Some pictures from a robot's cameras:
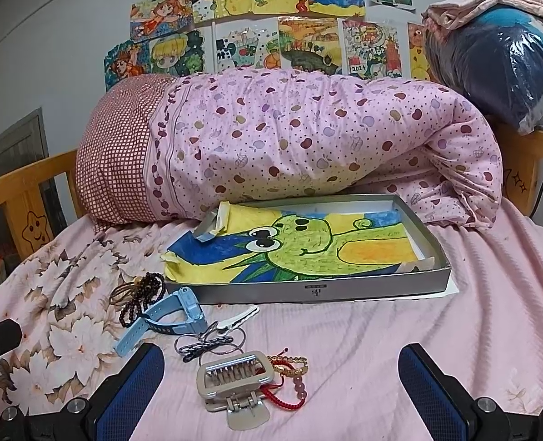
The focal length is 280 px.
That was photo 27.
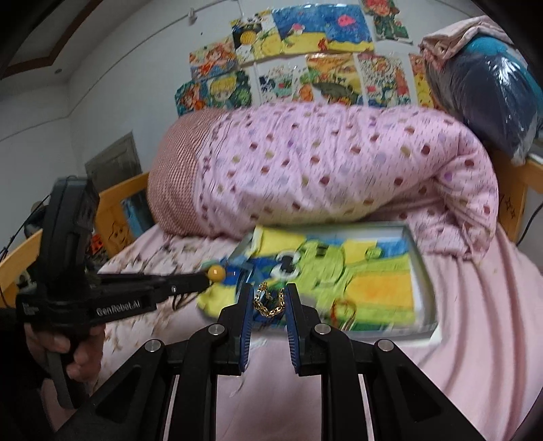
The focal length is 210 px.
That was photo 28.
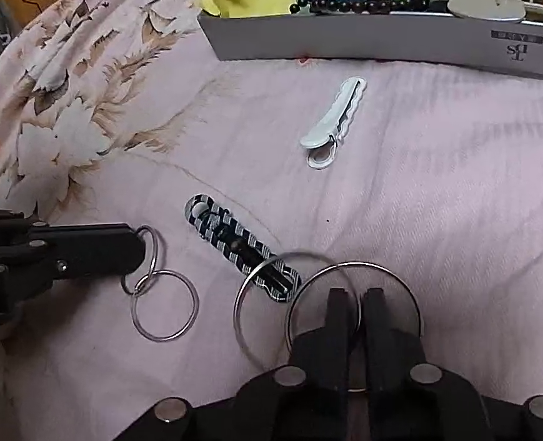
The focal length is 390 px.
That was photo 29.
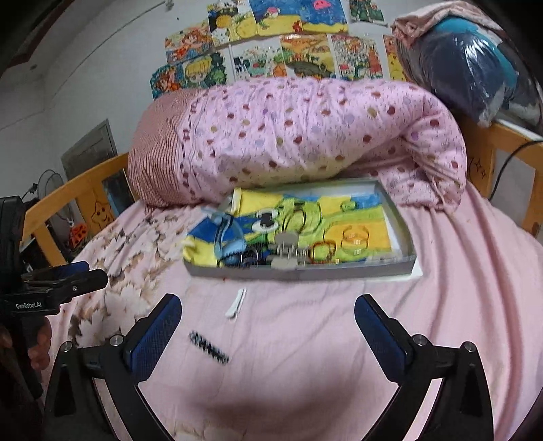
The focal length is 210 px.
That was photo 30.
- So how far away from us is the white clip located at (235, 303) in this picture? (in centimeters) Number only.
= 27
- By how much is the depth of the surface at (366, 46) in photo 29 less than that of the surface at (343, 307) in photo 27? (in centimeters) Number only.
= 11
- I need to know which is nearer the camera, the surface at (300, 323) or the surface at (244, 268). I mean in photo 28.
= surface at (300, 323)
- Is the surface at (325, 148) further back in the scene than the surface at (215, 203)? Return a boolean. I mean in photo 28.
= false
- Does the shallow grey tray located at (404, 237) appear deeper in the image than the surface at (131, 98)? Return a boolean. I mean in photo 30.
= false
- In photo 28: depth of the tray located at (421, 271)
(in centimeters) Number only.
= 26
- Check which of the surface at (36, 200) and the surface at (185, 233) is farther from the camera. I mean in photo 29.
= surface at (36, 200)
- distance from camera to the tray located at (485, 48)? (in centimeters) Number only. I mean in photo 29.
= 14
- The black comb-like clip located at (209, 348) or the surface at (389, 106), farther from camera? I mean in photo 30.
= surface at (389, 106)
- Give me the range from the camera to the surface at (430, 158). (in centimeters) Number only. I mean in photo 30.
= 30
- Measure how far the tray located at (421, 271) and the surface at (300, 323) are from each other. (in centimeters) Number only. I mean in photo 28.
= 29
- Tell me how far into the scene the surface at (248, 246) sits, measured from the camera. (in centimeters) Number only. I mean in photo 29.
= 14
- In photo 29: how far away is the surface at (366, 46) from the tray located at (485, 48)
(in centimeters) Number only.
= 6
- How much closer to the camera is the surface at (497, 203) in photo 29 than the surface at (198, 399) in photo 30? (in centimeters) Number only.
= 4
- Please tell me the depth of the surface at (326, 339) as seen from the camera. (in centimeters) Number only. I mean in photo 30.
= 20
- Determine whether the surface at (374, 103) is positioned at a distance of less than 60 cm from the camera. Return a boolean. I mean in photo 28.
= false
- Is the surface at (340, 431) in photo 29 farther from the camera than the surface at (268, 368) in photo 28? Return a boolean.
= false
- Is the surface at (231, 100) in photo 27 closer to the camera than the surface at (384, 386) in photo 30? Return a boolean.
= false
